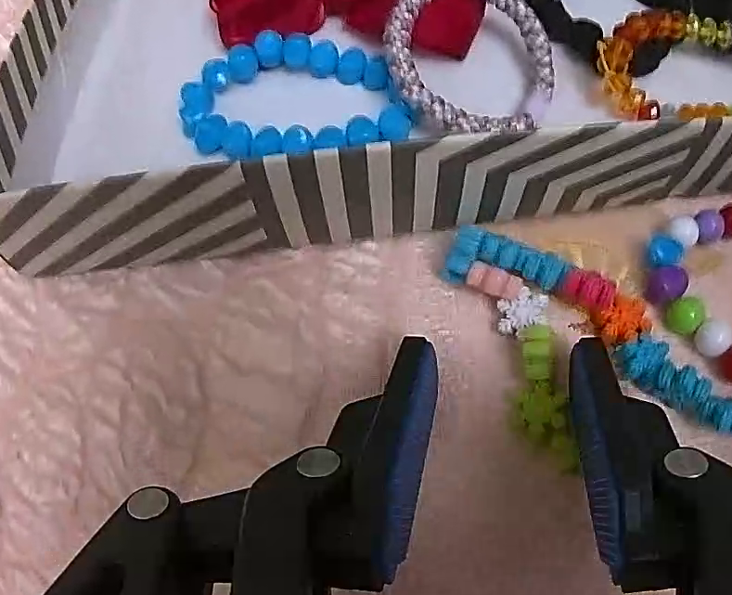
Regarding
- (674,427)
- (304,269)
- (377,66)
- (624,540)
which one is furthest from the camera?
(377,66)

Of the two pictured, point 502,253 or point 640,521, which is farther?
point 502,253

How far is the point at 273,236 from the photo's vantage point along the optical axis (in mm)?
133

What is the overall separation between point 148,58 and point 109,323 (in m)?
0.098

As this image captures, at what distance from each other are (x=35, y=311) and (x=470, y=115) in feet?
0.431

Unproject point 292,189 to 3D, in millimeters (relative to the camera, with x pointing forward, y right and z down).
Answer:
(117, -16, -22)

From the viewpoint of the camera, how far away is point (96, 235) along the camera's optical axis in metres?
0.126

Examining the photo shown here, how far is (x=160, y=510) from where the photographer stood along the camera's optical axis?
0.078 m

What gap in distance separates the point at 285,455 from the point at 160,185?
2.40 inches

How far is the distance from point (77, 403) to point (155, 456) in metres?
0.026

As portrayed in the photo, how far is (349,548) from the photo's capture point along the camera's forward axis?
2.86 inches

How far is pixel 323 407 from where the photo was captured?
124 mm

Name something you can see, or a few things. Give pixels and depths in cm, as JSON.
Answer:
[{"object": "shallow grey-and-white striped cardboard tray", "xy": [339, 200], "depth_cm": 12.2}, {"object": "peach quilted cloth", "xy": [42, 376], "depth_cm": 13.0}]

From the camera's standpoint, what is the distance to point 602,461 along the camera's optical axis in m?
0.081

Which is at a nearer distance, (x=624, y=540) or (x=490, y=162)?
(x=624, y=540)

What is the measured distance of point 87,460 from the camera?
120mm

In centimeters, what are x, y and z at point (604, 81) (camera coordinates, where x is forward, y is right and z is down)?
(14.9, 6.9, -6.4)

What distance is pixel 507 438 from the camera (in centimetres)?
11.7
